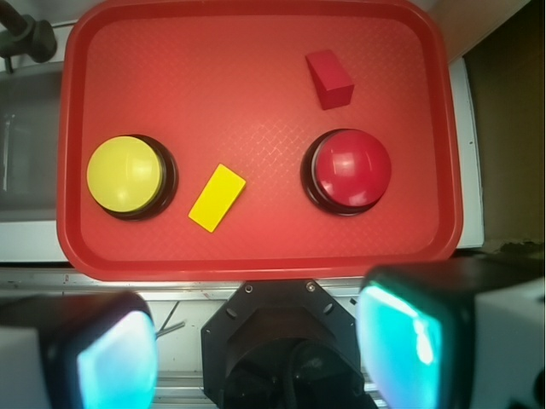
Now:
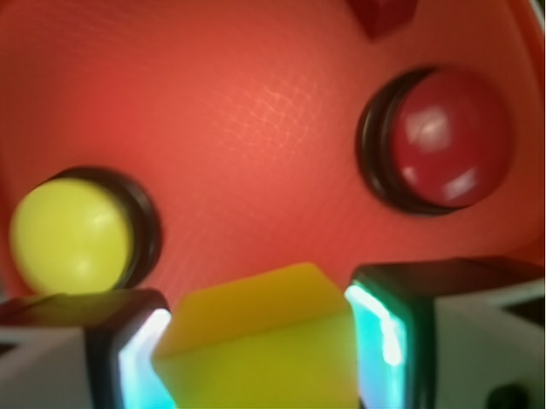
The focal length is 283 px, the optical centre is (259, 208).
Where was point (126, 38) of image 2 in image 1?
[185, 72]
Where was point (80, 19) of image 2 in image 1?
[160, 52]
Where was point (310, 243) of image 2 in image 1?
[262, 216]
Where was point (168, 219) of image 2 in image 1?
[179, 181]
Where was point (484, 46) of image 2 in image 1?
[391, 125]
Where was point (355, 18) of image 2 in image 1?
[316, 94]
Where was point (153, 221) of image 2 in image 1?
[171, 178]
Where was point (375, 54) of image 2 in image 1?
[323, 116]
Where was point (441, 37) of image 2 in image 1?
[365, 115]
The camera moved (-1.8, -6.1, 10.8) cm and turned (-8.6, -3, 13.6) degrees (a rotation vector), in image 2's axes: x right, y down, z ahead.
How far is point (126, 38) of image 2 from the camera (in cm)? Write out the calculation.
Match in image 1: (185, 72)
Lens distortion: too large to triangulate
Depth by eye ≈ 16.8 cm
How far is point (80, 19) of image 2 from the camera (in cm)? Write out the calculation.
Match in image 1: (160, 52)
Lens distortion: too large to triangulate
Depth by eye ≈ 16.6 cm
